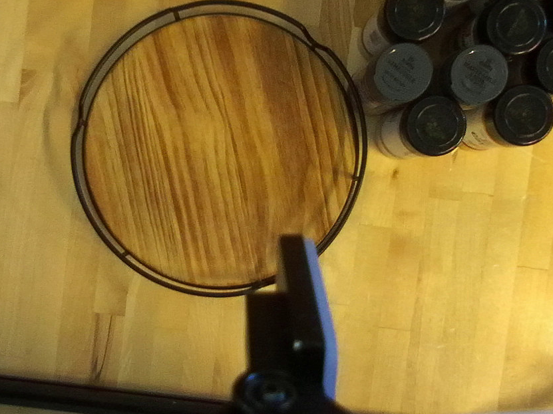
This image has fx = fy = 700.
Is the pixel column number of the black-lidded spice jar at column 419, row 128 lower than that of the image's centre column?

No

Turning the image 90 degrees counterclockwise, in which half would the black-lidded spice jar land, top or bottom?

Top

